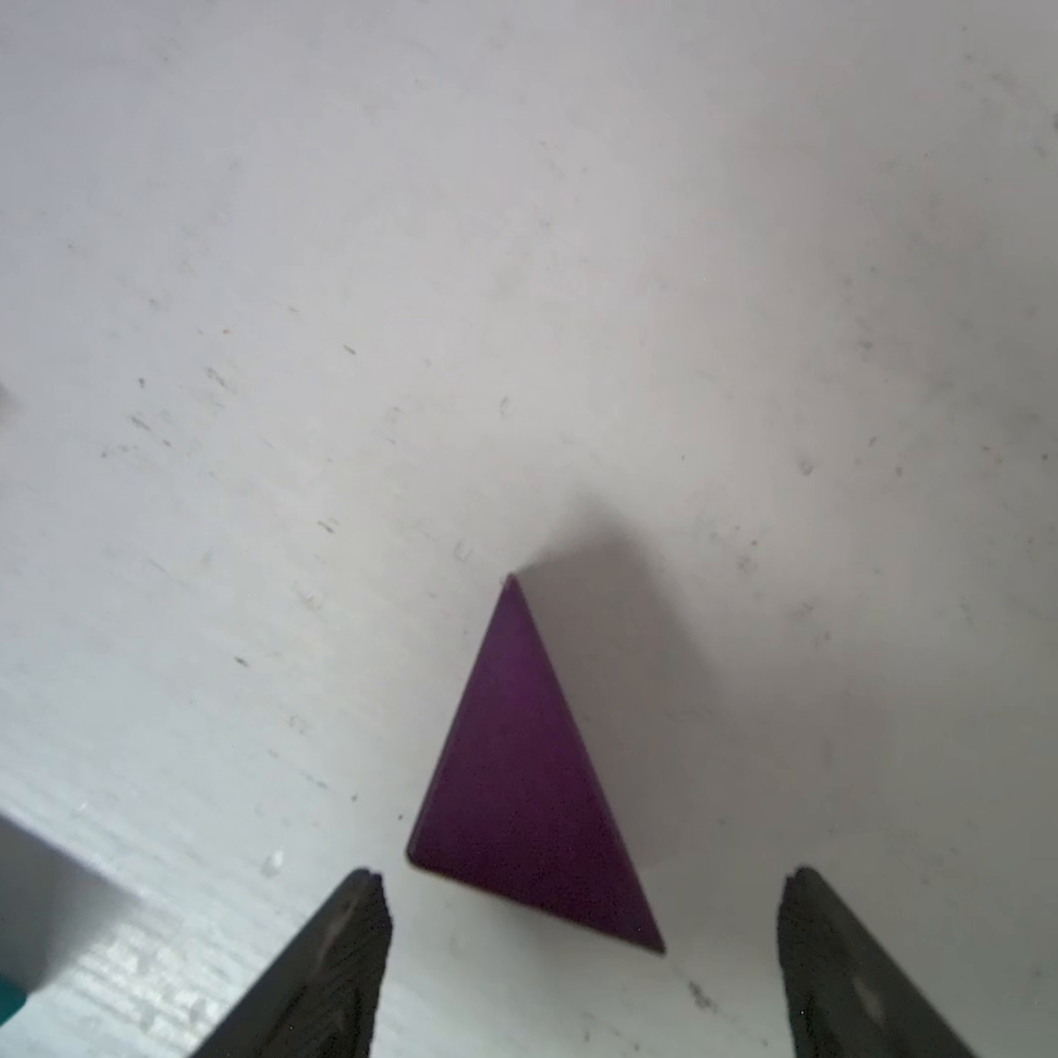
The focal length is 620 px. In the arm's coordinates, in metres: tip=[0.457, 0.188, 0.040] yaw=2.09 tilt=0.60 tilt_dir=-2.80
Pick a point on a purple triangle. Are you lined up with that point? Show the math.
Purple triangle: at (527, 768)
Going straight down, the gripper lands at: (571, 849)
Error right in the picture ≈ -0.009 m
Error up in the picture ≈ 0.020 m
Picture right, in the arm's axes = (cos(yaw), sin(yaw)) = (cos(2.09), sin(2.09)) = (-0.496, 0.868)
Picture up, in the arm's axes = (-sin(yaw), cos(yaw)) = (-0.868, -0.496)
Move = error right · picture right + error up · picture up = -0.009 · (-0.496, 0.868) + 0.020 · (-0.868, -0.496) = (-0.013, -0.018) m
Goal = tip + move = (0.457, 0.188) + (-0.013, -0.018) = (0.444, 0.170) m
Length of the move = √((-0.013)² + (-0.018)²) = 0.022 m
Lined up (within 0.02 m)? 0.022 ≥ 0.02, so no
